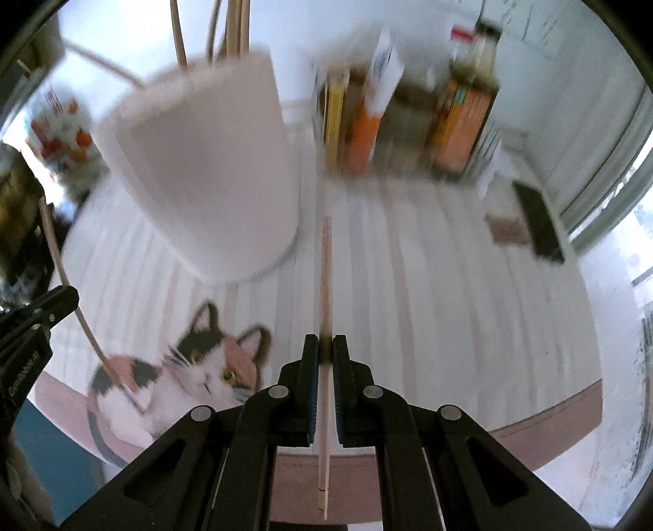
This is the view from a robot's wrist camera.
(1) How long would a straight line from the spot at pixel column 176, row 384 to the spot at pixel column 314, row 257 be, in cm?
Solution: 20.0
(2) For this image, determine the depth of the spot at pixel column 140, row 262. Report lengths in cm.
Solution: 26.8
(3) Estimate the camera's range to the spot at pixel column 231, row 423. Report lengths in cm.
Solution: 6.3
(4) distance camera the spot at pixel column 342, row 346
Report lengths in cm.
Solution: 10.5
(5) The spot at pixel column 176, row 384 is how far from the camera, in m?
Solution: 0.207
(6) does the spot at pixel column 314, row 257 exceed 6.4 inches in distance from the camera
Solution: yes
